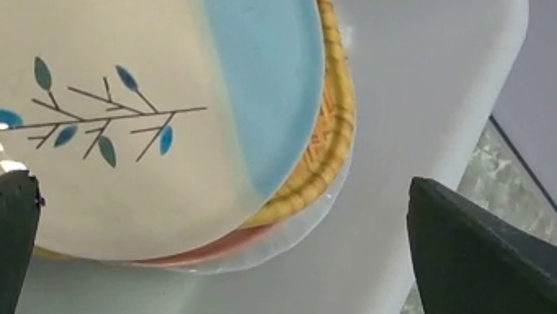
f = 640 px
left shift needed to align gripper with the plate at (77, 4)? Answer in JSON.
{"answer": true}
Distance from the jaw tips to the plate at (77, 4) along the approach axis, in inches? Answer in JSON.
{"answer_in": 4.9}
